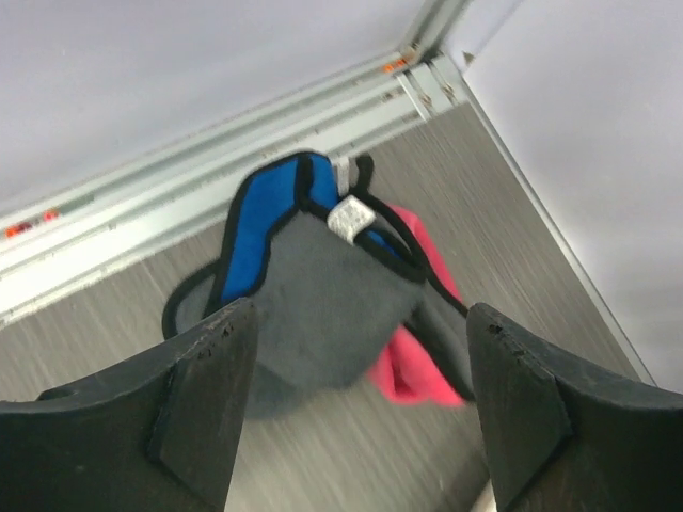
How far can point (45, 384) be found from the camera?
0.332 metres

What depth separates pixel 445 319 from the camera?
35.5 centimetres

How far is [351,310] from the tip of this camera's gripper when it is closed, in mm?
153

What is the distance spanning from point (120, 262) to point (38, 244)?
57mm

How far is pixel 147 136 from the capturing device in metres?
0.375

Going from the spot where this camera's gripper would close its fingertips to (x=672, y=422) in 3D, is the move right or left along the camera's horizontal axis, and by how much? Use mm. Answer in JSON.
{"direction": "right", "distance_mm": 29}

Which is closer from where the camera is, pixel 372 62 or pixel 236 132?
pixel 236 132

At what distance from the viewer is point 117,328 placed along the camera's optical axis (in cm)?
35.0

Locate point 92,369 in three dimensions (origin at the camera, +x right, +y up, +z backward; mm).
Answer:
(-179, -82, -341)

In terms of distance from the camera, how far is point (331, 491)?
0.356m

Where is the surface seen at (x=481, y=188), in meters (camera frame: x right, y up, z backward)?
(0.137, 0.066, -0.443)

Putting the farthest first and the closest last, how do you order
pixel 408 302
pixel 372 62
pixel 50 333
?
pixel 372 62, pixel 50 333, pixel 408 302

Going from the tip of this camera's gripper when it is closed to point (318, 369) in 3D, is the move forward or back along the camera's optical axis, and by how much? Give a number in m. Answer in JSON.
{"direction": "forward", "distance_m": 0.155}

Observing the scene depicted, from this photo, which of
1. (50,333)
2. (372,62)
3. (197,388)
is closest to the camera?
(197,388)

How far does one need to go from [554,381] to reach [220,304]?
11.98 inches

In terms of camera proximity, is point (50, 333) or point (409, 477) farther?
point (409, 477)

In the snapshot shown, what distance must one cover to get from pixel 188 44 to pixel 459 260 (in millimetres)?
278

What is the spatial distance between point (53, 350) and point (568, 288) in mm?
442

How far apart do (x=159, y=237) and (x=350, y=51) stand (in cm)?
23.7

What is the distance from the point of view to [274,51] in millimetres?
360

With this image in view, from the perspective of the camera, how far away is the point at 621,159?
36.9cm

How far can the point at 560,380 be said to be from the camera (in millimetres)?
81

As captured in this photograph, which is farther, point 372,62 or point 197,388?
point 372,62

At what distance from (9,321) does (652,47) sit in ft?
1.616

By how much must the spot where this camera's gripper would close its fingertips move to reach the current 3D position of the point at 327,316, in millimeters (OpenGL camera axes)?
(-15, -21, -155)

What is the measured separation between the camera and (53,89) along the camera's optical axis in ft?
0.896

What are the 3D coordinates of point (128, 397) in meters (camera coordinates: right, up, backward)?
(-0.034, -0.023, -0.075)
